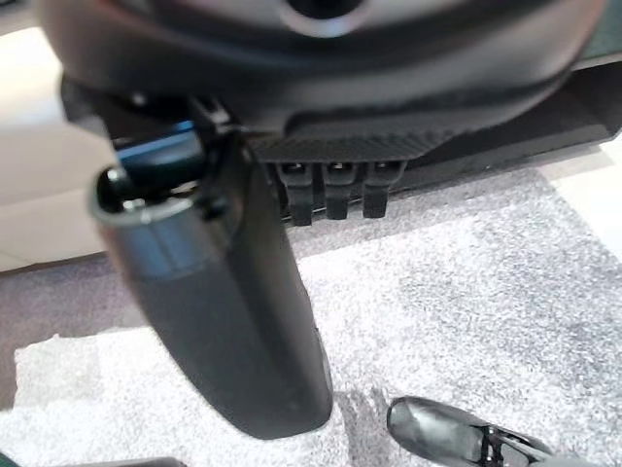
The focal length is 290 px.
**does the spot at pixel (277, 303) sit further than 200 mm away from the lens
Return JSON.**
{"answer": false}

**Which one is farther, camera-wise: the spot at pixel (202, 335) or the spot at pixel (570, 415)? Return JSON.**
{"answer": "spot at pixel (570, 415)"}

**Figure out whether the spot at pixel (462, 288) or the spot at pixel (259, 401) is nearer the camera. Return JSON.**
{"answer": "spot at pixel (259, 401)"}

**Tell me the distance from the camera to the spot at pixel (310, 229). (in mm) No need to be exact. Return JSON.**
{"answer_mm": 542}

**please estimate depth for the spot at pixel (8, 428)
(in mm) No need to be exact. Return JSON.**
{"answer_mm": 435}

